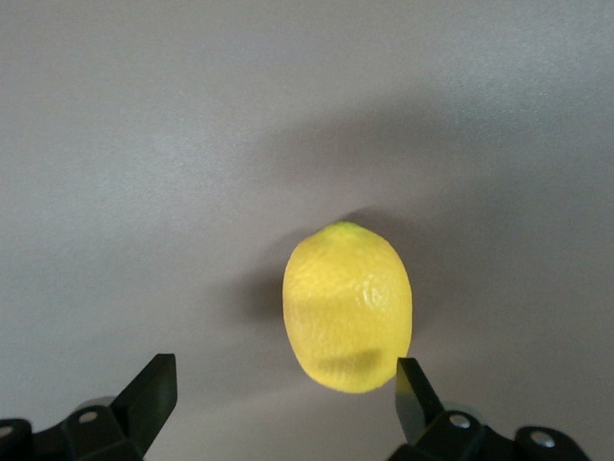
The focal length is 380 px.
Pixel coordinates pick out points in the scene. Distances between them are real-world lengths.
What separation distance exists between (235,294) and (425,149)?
13.3 cm

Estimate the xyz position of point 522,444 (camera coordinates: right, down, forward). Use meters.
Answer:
(0.055, 0.055, 0.094)

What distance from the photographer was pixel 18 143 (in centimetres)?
20.0

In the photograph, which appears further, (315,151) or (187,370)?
(187,370)

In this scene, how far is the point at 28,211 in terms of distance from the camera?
0.678ft

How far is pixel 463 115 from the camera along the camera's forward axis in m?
0.198

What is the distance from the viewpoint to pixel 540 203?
206 millimetres

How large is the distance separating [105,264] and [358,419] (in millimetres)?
178

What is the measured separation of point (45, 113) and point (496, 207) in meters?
0.248

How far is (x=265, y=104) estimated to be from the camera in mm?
197

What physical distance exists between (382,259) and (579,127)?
0.136 meters

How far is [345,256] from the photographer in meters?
0.162

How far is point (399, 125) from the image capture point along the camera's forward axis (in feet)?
0.651

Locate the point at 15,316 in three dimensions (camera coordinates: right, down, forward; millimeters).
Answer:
(-170, 50, 218)

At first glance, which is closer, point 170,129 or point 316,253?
point 316,253

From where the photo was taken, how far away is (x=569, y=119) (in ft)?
0.649

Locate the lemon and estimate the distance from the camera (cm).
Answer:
[348,307], 15.8 cm

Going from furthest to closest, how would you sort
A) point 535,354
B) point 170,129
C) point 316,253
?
point 535,354
point 170,129
point 316,253
